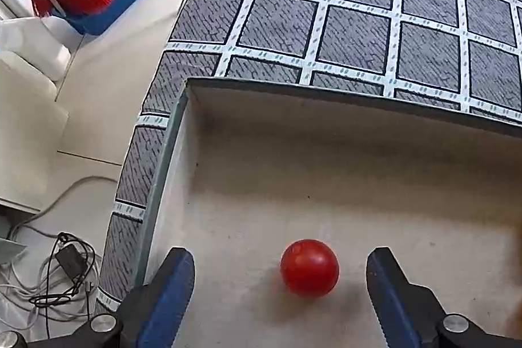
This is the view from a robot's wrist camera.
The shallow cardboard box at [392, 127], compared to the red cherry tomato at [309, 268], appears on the right side in the image.
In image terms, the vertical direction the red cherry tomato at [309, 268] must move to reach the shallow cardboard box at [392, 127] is up.
